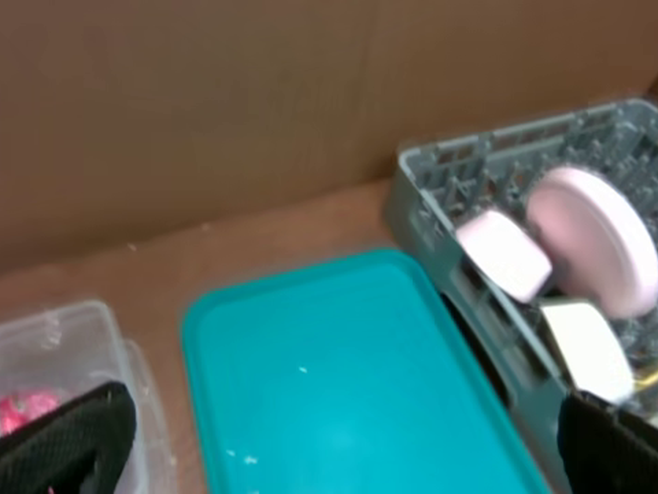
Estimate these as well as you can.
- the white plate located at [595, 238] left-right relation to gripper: right
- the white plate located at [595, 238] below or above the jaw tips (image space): above
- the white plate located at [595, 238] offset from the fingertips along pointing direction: 13.6 inches
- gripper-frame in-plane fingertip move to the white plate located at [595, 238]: right by 10.0 inches; down by 4.7 inches
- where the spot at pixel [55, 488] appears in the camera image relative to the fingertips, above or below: below
